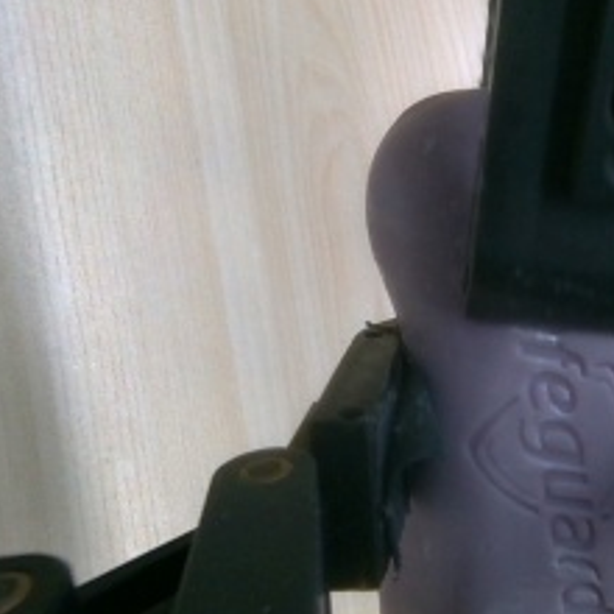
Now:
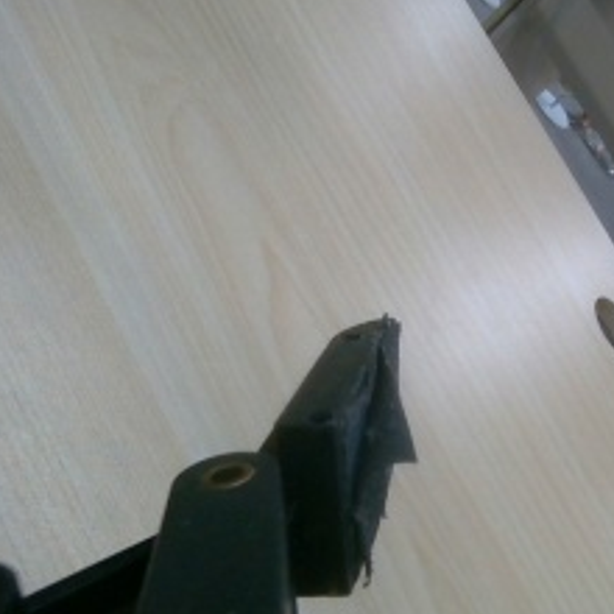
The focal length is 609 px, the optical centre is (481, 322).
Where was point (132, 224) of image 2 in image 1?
[269, 258]
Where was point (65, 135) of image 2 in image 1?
[234, 154]
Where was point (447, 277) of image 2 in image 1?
hidden
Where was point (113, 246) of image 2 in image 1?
[248, 278]
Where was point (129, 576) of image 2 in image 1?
on the gripper
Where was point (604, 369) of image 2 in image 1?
out of view
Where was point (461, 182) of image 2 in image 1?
hidden
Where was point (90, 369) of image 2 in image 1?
[201, 406]
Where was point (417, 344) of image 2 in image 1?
hidden
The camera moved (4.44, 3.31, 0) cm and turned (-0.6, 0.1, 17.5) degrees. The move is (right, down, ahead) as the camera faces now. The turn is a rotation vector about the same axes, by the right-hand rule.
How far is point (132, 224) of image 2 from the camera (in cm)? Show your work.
Match in image 1: (269, 258)
Lens distortion: small
With the camera's turn undone = (269, 258) rotated by (0.6, -0.1, -17.5) degrees = (257, 319)
Parallax in x = 257 - 132 = 125 px
Pixels from centre = 257 - 481 = -224 px
Depth = (focal length · move right - pixels from centre · move ahead) / parallax = (609 · 4.44 - (-224) · 0) / 125 = (2703.96 - 0) / 125 = 2703.96 / 125 = 21.6 cm
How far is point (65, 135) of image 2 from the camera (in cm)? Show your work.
Match in image 1: (234, 154)
Lens distortion: small
With the camera's turn undone = (234, 154) rotated by (0.6, -0.1, -17.5) degrees = (192, 230)
Parallax in x = 192 - 65 = 127 px
Pixels from centre = 192 - 481 = -289 px
Depth = (focal length · move right - pixels from centre · move ahead) / parallax = (609 · 4.44 - (-289) · 0) / 127 = (2703.96 - 0) / 127 = 2703.96 / 127 = 21.3 cm
